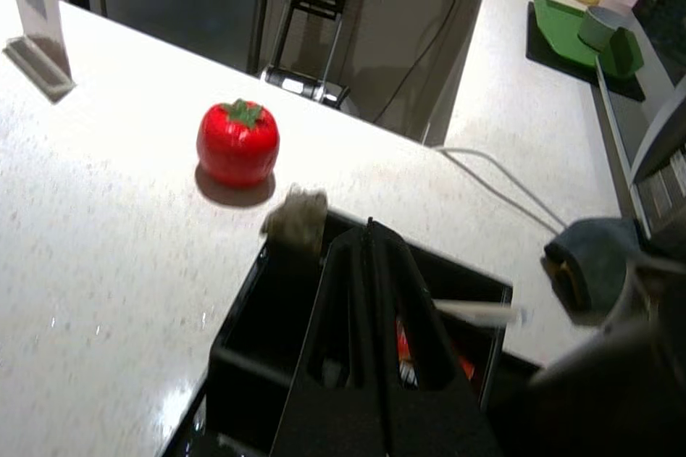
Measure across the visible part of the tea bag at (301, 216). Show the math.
Actual size ≈ 3.3 cm
Edges: (276, 207), (323, 225)
Apparent size = √((323 - 276)² + (225 - 207)²) = 50 px
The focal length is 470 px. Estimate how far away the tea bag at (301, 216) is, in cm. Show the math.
Depth = focal length · actual size / apparent size = 470 · 3.3 / 50 = 31.0 cm
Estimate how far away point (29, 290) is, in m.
0.333
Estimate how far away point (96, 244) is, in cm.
36.8
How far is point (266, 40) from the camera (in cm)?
174.4
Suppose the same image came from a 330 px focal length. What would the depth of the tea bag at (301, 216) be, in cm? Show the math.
Depth = focal length · actual size / apparent size = 330 · 3.3 / 50 = 21.8 cm
